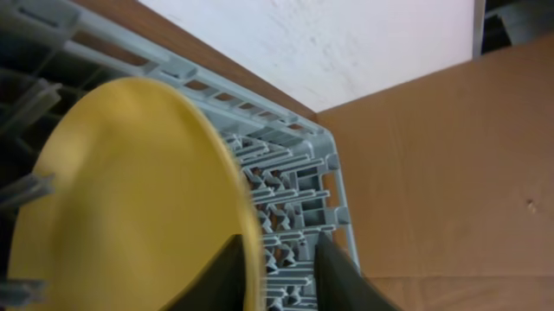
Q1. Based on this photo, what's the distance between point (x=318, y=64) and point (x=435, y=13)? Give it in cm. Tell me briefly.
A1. Close to 20.3 centimetres.

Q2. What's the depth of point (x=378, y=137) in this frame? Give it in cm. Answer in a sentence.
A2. It's about 64.0 centimetres away.

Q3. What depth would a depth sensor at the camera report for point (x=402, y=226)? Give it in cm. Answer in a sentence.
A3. It's roughly 57.9 centimetres from the lens.

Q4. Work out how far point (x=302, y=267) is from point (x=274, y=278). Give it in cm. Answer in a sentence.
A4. They're about 7.2 centimetres apart.

